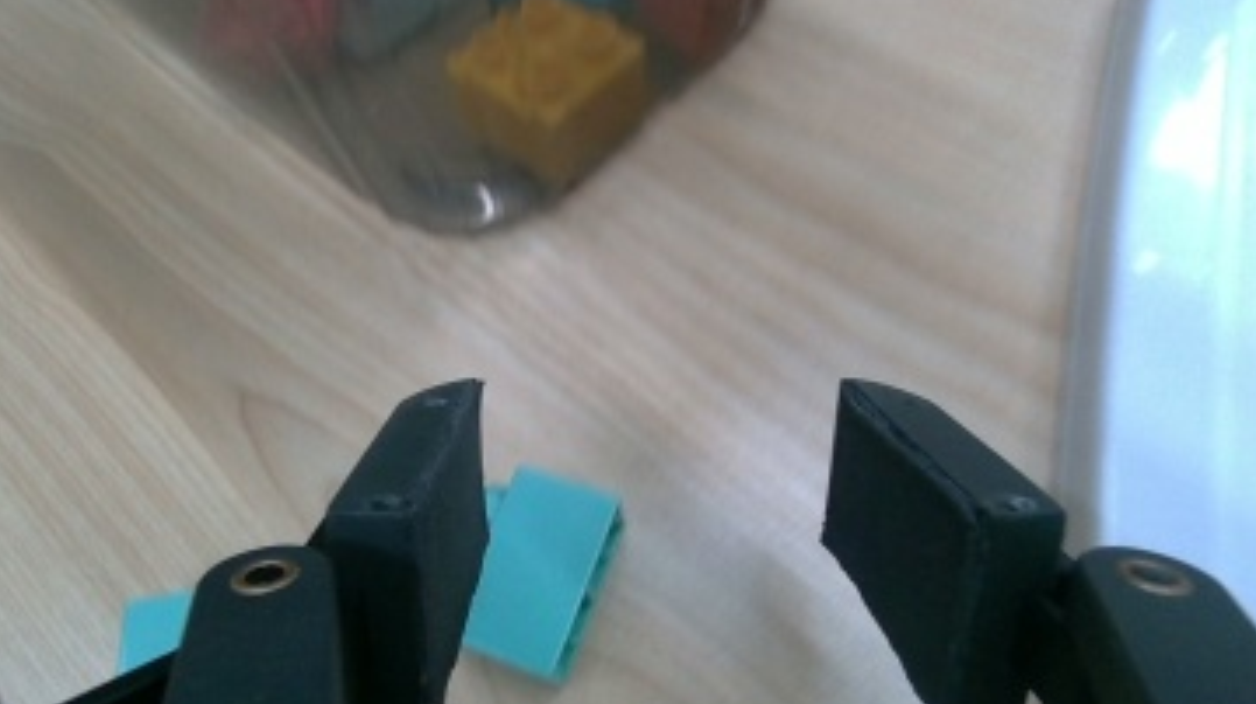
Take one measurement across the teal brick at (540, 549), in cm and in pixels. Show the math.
Real size ≈ 3.2 cm
Endpoints: (503, 663), (565, 477)
Apparent size = √((565 - 503)² + (663 - 477)²) = 196 px
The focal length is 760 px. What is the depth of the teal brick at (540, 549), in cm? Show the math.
Depth = focal length · real size / apparent size = 760 · 3.2 / 196 = 12.4 cm
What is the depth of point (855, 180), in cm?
17.1
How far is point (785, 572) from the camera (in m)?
0.14
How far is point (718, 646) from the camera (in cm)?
13.1
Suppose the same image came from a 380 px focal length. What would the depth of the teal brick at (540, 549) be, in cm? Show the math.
Depth = focal length · real size / apparent size = 380 · 3.2 / 196 = 6.2 cm
